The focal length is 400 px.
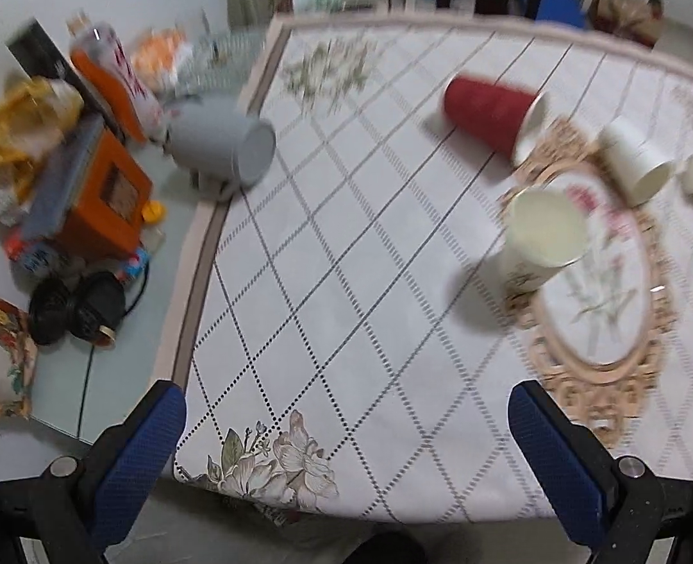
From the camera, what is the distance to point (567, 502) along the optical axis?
0.072 metres

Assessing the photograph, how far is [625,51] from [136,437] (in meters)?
0.820

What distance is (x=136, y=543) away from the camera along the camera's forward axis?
0.428 meters

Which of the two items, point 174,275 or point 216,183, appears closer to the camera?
point 174,275

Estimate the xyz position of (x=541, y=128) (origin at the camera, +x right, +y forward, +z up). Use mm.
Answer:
(239, 414, 186)

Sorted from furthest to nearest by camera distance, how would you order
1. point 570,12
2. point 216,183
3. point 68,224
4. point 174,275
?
point 570,12
point 216,183
point 174,275
point 68,224

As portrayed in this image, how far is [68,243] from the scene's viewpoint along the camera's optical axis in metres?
0.387

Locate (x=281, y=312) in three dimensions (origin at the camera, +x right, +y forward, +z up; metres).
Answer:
(-0.065, 0.389, -0.030)

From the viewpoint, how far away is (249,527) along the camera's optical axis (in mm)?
542

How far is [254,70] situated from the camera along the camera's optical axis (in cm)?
53.8

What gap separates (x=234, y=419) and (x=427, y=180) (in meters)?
0.324

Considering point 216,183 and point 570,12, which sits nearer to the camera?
point 216,183

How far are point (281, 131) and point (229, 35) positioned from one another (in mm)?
277

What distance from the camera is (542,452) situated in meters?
0.088

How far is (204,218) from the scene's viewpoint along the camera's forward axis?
443mm

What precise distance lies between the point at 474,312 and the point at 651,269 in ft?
0.751

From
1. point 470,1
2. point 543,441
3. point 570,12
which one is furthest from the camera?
point 470,1

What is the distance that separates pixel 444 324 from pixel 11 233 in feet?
1.829

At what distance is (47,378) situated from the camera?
39.5cm

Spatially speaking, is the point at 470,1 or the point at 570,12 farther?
the point at 470,1

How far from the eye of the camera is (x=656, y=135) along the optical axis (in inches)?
16.35

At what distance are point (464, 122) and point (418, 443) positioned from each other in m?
0.343

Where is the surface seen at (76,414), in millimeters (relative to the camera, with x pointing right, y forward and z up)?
(-324, 373, -163)
